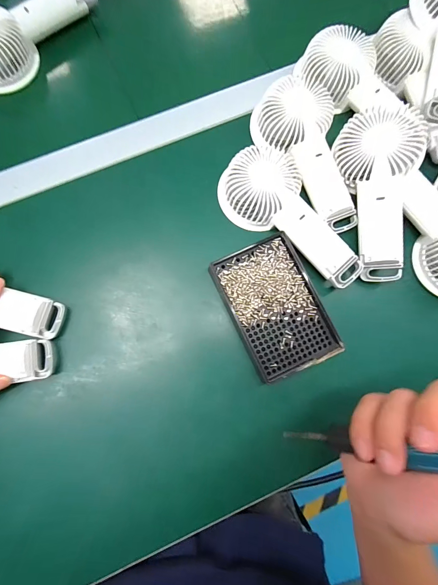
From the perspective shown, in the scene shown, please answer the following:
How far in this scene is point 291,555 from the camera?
13.78 inches

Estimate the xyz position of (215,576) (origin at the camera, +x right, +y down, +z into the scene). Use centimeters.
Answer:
(-0.5, 29.5, 29.3)

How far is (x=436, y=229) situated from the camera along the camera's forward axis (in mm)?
323

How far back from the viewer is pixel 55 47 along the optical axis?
0.355m

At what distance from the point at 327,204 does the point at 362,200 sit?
0.120 ft

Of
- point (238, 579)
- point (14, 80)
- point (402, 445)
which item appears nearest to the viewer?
point (402, 445)

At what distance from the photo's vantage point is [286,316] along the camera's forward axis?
0.306 metres

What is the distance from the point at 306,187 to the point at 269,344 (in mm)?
177

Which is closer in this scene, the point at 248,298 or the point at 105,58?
the point at 248,298

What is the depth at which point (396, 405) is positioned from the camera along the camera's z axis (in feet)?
0.656

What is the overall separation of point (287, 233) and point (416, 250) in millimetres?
152

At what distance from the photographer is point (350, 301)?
1.108 ft

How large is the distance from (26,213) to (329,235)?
0.333m

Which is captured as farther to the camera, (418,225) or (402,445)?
(418,225)

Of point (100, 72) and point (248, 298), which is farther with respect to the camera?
point (100, 72)

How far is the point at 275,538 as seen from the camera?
35.6 cm

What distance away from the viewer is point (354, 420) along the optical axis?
8.35 inches

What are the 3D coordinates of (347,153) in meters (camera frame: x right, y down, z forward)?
(0.135, -0.148, 0.316)

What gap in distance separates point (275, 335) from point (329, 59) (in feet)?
1.030

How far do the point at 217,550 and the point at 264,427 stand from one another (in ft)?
0.470

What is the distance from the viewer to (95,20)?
14.27 inches

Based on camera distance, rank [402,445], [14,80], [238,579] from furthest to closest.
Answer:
[14,80] > [238,579] > [402,445]

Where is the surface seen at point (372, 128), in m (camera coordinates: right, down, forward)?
(0.154, -0.166, 0.303)
